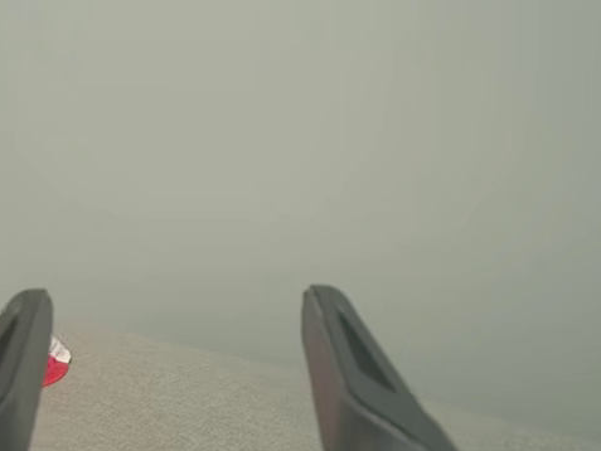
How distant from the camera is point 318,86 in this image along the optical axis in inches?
25.89

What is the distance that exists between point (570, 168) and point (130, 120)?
0.47 meters

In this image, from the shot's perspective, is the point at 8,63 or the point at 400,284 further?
the point at 8,63

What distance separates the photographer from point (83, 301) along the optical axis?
2.892 ft

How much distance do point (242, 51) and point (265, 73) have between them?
0.119ft

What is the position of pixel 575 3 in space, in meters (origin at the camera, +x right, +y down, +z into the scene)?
(0.215, -0.178, 0.559)

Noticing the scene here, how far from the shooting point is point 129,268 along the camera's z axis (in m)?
0.83

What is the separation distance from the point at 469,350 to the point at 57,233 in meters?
0.57

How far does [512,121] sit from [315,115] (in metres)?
0.18

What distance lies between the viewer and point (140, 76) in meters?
0.73

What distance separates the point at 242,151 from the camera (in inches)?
28.02

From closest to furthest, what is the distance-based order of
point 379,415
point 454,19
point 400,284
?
point 379,415 → point 454,19 → point 400,284

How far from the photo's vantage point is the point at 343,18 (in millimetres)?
631

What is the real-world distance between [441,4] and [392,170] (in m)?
0.16

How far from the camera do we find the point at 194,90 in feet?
2.34

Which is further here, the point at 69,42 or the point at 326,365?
the point at 69,42

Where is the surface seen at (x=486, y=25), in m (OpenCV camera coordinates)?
(0.156, -0.172, 0.588)

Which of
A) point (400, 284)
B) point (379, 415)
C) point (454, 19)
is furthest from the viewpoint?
point (400, 284)

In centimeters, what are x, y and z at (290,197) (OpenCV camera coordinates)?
(-1.3, -3.1, 70.4)

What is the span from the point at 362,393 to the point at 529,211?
22.31 inches

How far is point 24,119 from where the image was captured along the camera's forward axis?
0.83m

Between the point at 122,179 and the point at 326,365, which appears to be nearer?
the point at 326,365

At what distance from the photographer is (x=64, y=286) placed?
883 millimetres
